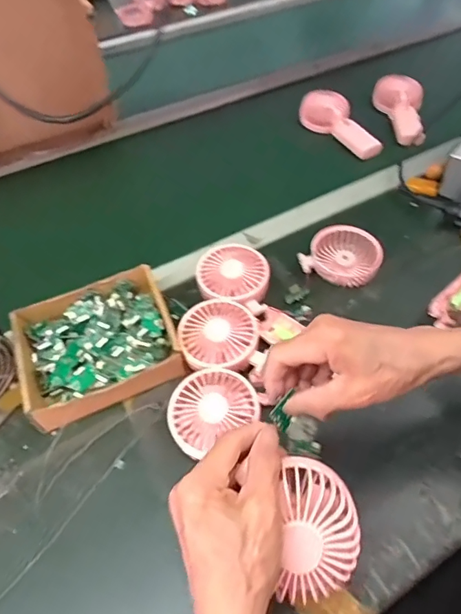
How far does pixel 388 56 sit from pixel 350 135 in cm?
33.9

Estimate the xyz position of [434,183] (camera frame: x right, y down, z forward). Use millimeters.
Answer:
(312, -189, 658)

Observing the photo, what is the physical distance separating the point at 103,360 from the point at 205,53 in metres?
1.04

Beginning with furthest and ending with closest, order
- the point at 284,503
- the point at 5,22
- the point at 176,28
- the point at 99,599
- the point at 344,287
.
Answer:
the point at 176,28 → the point at 5,22 → the point at 344,287 → the point at 99,599 → the point at 284,503

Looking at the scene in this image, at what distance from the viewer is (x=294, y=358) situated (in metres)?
0.35

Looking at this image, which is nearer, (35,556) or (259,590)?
(259,590)

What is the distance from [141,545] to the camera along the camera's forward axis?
1.448ft

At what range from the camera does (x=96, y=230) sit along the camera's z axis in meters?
0.87

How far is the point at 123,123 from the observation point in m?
0.81

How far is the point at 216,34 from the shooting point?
116.8cm

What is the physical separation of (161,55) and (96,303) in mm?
910

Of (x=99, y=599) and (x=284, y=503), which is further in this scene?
(x=99, y=599)

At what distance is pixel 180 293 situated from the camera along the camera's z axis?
603 millimetres

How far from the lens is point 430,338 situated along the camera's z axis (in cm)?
35.1

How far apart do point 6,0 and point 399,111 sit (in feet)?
2.18

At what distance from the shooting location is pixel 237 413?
18.30 inches

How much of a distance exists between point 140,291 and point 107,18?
943 millimetres

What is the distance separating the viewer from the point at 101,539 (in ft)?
1.46

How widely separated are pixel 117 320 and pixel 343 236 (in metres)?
0.32

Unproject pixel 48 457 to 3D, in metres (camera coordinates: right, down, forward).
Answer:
(-0.182, 0.148, 0.485)

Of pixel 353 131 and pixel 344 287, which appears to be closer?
pixel 344 287

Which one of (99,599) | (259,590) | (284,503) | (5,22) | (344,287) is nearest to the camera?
(259,590)

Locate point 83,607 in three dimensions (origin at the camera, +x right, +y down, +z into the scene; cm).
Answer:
(-12.0, 24.6, 41.5)
